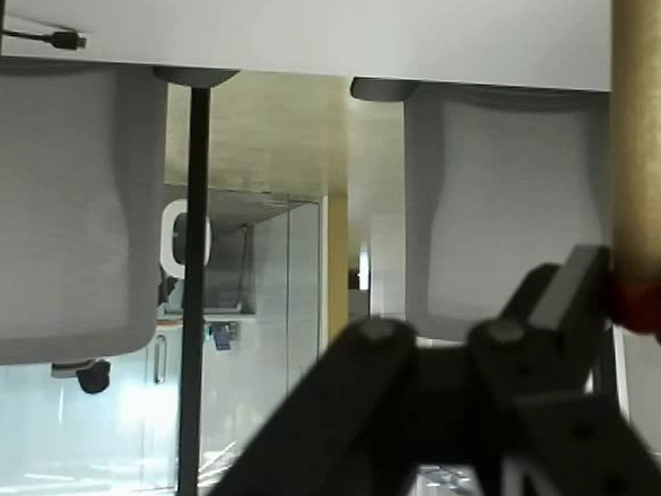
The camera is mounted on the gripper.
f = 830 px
**Which is the more faraway one, the spot at (50,493) or the spot at (505,136)?**
the spot at (50,493)

**Is the spot at (415,114) at less than 80 centimeters from the camera? (yes/no)**
no

**Which object has the greater depth, the spot at (307,290) or the spot at (428,381)?**
the spot at (307,290)

